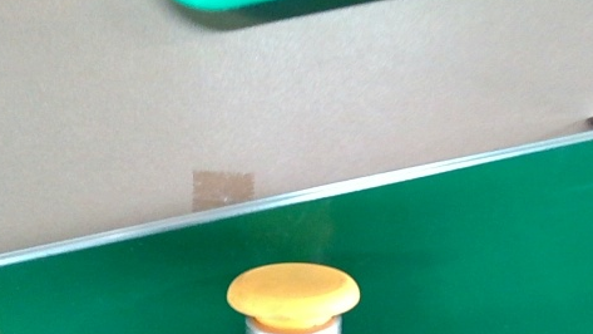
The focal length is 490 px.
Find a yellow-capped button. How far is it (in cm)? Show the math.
Pixel: (292, 298)
Opposite edges: (227, 298), (359, 298)
Apparent size = 359 − 227 = 132 px
Actual size ≈ 3.9 cm
Distance from the camera = focal length × actual size / apparent size = 490 × 3.9 / 132 = 14.5 cm
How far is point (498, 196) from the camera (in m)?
0.175
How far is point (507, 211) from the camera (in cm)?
17.6
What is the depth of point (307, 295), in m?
0.140
